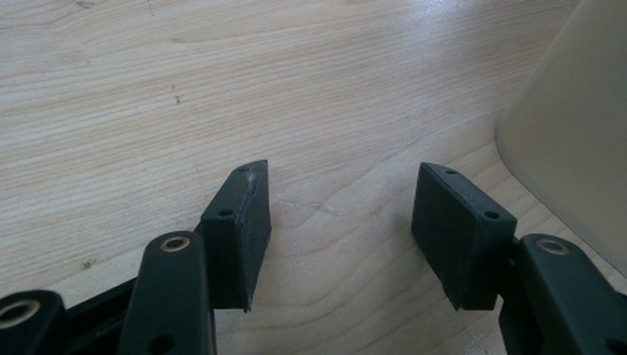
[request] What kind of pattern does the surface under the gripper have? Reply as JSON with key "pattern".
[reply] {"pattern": "wood grain"}
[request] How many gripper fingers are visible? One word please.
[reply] Two
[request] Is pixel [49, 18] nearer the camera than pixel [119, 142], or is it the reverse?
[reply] pixel [119, 142]
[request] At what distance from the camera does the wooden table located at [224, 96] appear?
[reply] 5.4 inches
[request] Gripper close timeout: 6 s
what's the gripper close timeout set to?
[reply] 6 seconds
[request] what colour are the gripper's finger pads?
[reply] The finger pads are black.
